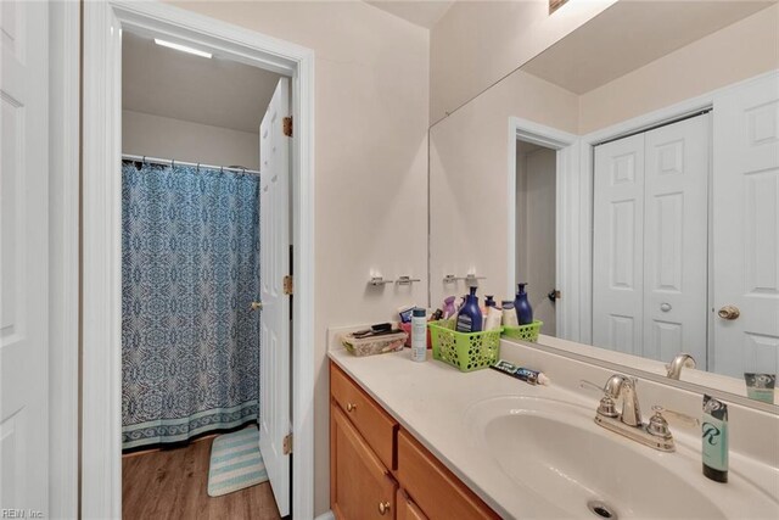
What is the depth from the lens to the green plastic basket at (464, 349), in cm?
112.4
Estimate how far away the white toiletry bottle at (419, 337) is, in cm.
120.4
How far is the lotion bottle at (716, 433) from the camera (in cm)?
55.9
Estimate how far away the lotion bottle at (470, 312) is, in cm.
113.0
